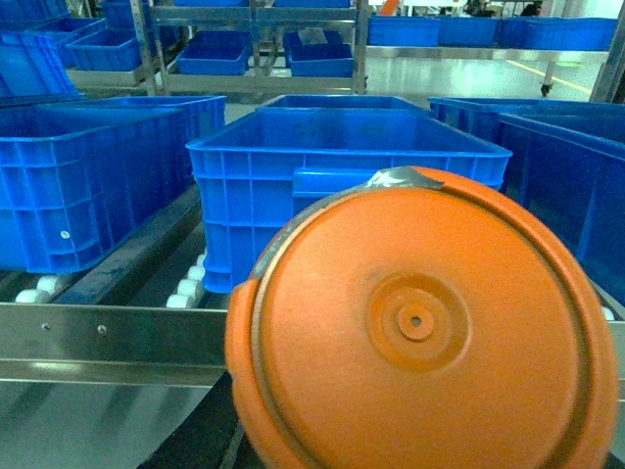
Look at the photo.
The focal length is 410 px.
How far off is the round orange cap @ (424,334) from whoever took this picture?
7.6 cm

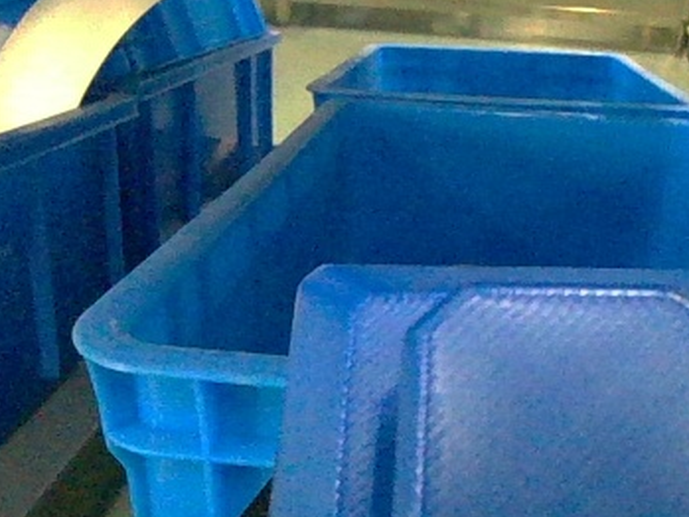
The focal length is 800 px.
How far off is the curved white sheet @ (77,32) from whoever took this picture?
56.5 cm

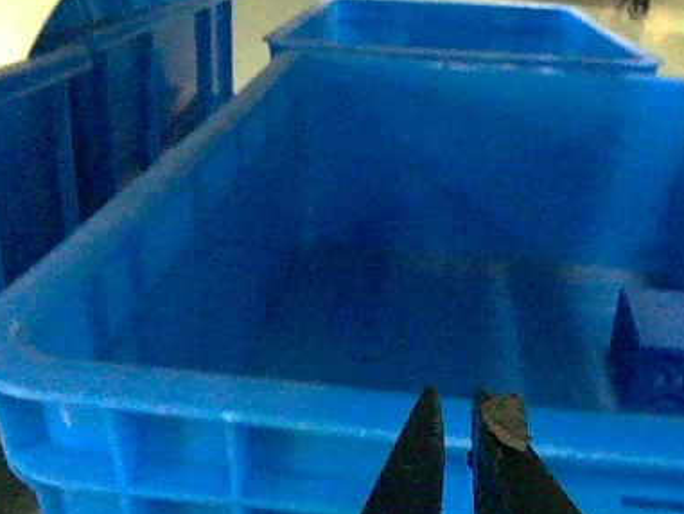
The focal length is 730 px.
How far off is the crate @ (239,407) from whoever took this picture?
14.9 cm

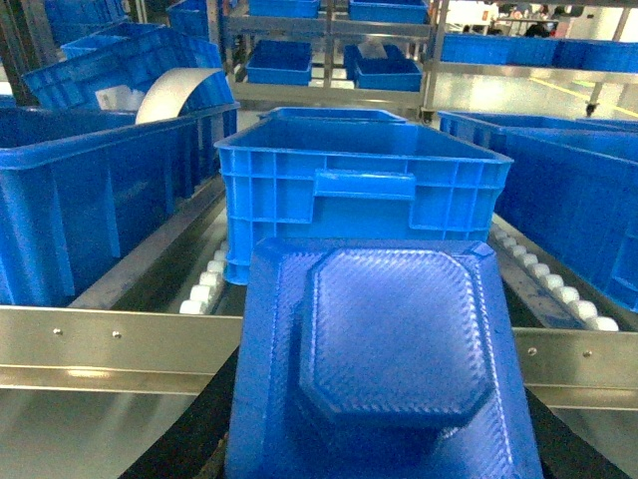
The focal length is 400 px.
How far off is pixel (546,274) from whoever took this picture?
56.1 cm

